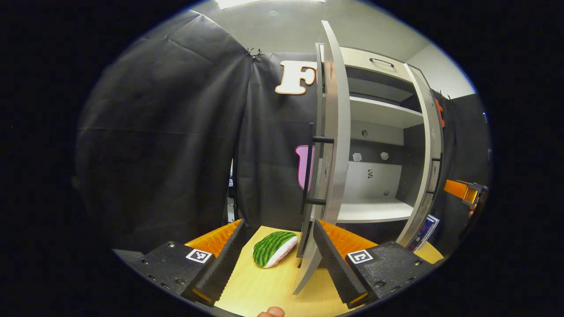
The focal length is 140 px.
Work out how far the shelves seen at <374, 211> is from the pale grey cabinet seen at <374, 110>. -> As the crow flies, the shelves seen at <374, 211> to the pale grey cabinet seen at <374, 110> is 455mm.
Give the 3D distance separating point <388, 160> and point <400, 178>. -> Point <400, 178> lies at a distance from point <388, 160> of about 146mm.
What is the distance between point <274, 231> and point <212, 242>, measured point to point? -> The actual distance between point <274, 231> and point <212, 242> is close to 853mm.
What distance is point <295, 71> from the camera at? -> Seen from the camera, point <295, 71> lies at a depth of 698mm.
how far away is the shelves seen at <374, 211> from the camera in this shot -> As far as I can tell, the shelves seen at <374, 211> are 435mm from the camera.
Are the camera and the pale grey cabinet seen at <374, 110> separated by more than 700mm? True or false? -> false
